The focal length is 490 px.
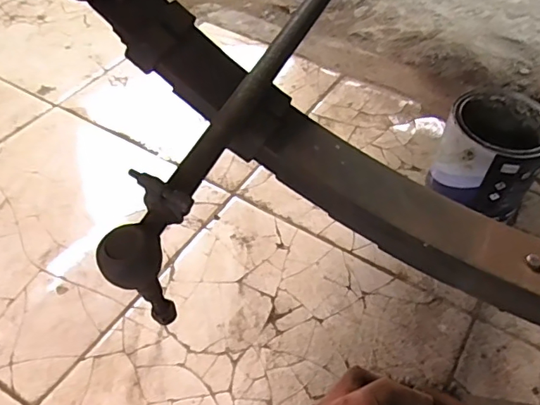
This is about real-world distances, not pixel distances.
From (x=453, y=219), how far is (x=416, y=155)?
42.7 centimetres

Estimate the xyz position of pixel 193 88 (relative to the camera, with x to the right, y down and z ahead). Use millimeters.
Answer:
(-64, -95, 414)

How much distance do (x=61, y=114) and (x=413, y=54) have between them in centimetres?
69.7

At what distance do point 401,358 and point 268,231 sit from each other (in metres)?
0.258

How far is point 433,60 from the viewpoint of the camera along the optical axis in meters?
0.998

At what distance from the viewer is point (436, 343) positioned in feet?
2.087

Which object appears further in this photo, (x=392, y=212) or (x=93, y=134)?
(x=93, y=134)

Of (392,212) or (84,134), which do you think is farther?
(84,134)

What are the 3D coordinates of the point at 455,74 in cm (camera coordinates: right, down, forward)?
(37.7, -25.9, 99.0)

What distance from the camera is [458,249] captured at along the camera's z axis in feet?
1.386

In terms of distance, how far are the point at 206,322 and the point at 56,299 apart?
19.7 cm

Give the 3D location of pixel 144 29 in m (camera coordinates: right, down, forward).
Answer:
(-0.102, -0.141, 0.405)

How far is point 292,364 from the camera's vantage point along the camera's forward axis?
618 millimetres

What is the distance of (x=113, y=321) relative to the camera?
0.644m

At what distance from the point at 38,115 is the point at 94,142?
0.414 ft

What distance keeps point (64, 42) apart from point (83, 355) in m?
0.661

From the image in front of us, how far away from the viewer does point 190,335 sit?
640mm

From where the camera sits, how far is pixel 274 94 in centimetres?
44.4

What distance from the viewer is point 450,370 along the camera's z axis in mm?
615

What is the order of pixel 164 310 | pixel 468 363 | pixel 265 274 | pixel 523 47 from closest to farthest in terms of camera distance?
pixel 164 310 → pixel 468 363 → pixel 265 274 → pixel 523 47

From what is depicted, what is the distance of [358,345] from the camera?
2.092ft

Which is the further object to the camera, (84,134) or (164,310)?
(84,134)

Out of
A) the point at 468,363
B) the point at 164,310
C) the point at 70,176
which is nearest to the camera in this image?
the point at 164,310
